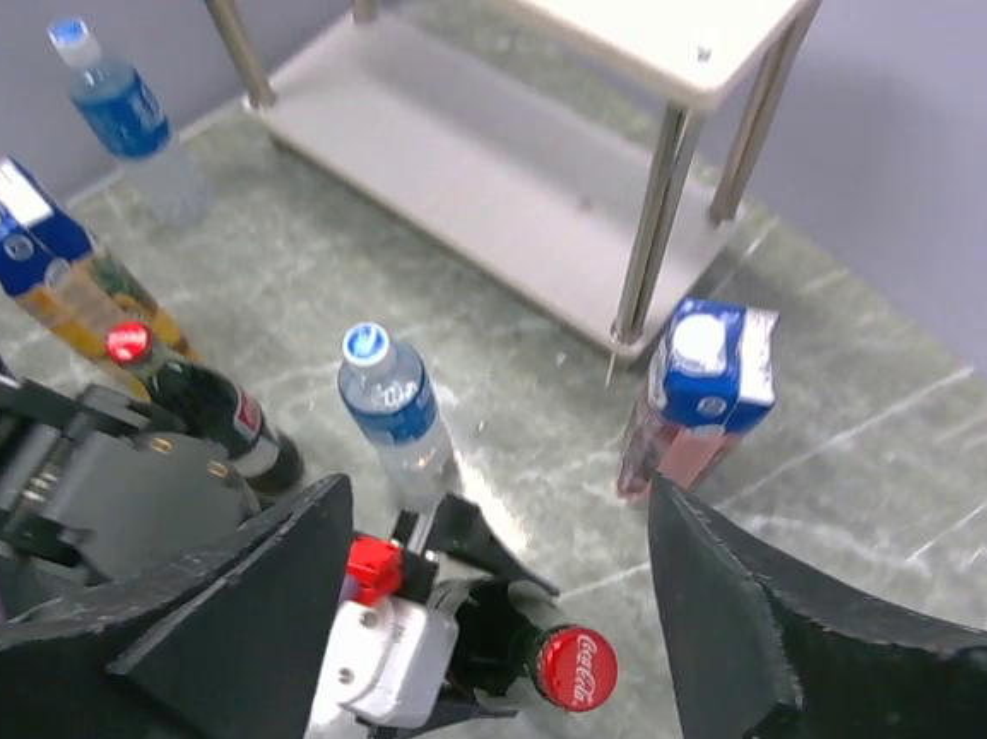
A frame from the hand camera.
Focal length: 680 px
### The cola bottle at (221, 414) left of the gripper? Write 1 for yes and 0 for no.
1

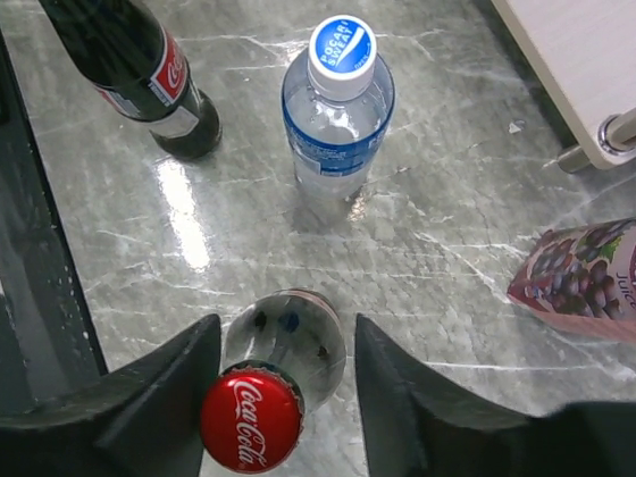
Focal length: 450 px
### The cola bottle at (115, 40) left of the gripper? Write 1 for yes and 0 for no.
1

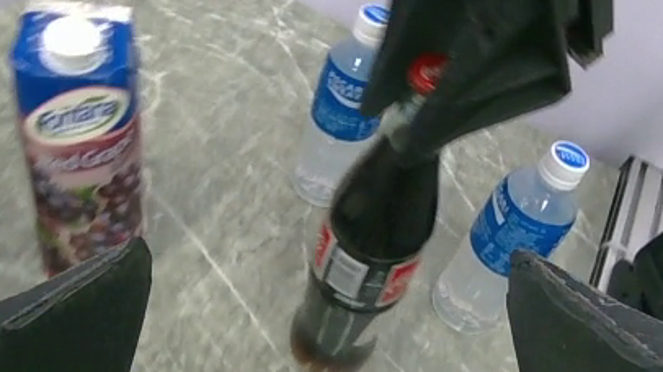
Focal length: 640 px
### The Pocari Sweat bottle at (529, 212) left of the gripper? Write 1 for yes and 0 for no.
0

